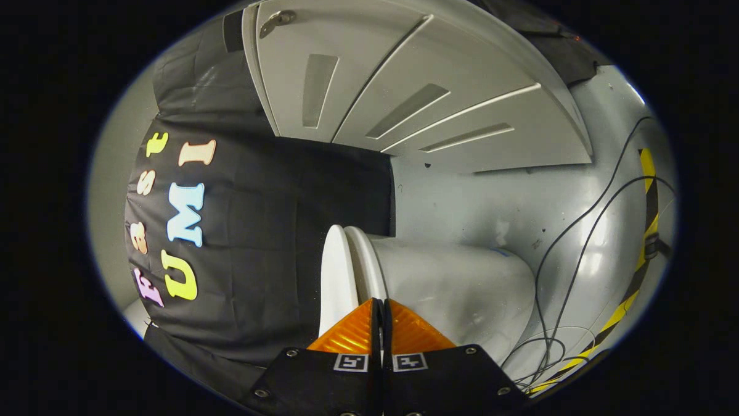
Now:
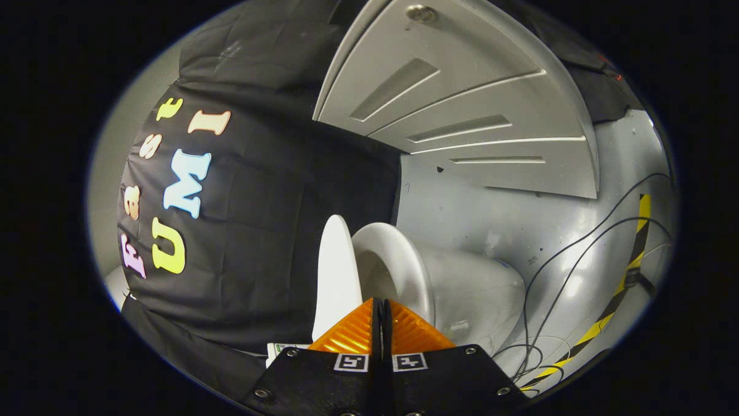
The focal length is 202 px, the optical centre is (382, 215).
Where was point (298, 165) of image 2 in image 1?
[288, 183]
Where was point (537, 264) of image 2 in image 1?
[543, 247]
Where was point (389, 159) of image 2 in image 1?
[379, 164]
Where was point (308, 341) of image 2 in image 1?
hidden
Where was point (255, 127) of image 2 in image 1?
[241, 152]
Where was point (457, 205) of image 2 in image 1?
[450, 198]
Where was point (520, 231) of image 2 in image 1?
[518, 214]
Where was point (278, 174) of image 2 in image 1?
[270, 194]
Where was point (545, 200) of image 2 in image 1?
[538, 176]
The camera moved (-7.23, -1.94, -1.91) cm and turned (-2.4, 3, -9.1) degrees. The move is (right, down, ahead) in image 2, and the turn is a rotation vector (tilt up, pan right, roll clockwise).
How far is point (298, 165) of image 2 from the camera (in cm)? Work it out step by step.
Match in image 1: (288, 183)
Lens distortion: too large to triangulate
Depth by eye ≈ 98.1 cm
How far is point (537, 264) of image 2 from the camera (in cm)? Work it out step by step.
Match in image 1: (543, 247)
Lens distortion: too large to triangulate
Depth by eye ≈ 45.8 cm
